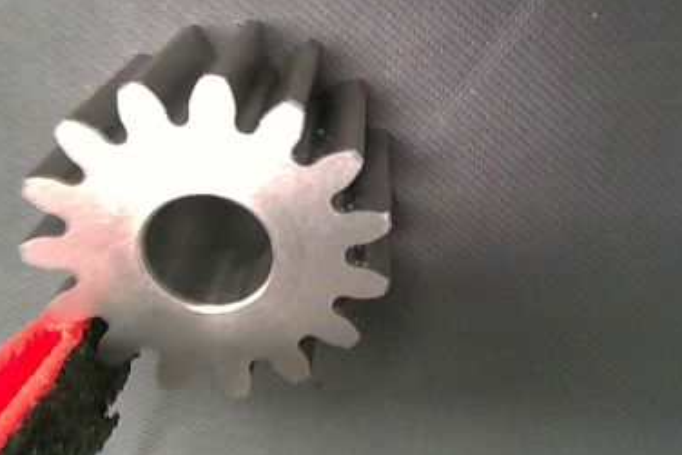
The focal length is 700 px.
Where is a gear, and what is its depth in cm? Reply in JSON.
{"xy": [155, 242], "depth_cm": 8.1}
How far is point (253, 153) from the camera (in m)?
0.074
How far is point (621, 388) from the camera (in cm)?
11.9
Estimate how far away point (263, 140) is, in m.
0.073
